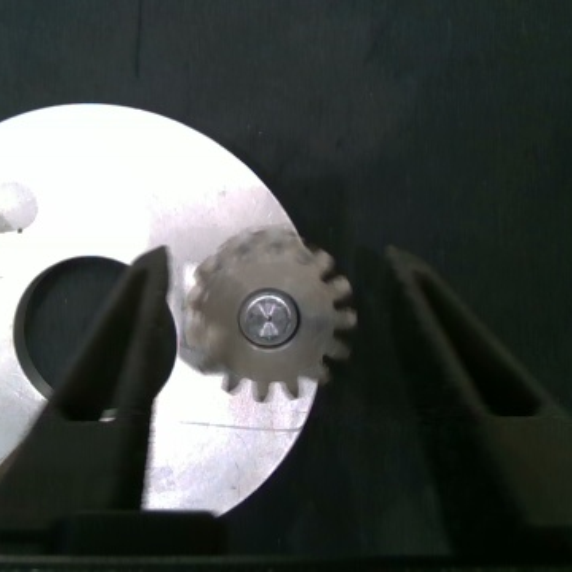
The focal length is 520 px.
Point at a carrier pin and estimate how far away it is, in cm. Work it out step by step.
Pixel: (269, 316)
Edge pixels: (239, 319), (299, 319)
Size in the image = 299 − 239 = 60 px
Real size ≈ 1.3 cm
Depth = focal length × real size / size in the image = 520 × 1.3 / 60 = 11.3 cm
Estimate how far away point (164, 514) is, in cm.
6.3
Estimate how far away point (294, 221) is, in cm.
15.6
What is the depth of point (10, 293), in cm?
15.8
